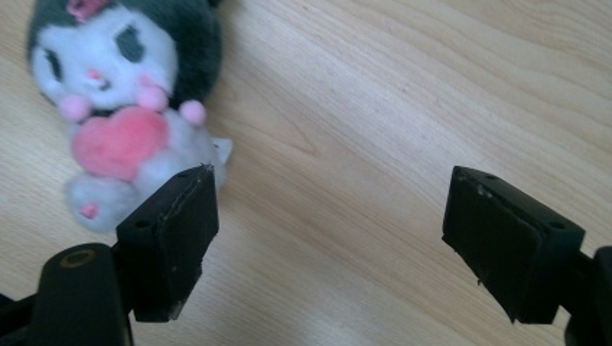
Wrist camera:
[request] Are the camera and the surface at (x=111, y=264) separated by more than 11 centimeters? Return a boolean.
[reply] False
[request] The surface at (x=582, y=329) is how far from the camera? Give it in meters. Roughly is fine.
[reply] 0.06 meters from the camera.
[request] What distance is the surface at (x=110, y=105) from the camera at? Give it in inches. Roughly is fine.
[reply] Approximately 4 inches.
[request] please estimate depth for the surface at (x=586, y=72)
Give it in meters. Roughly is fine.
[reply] 0.19 meters, roughly.
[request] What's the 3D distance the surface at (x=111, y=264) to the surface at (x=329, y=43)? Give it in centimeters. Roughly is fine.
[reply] It comes to 15 centimeters.
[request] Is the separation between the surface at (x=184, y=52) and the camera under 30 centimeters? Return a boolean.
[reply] True
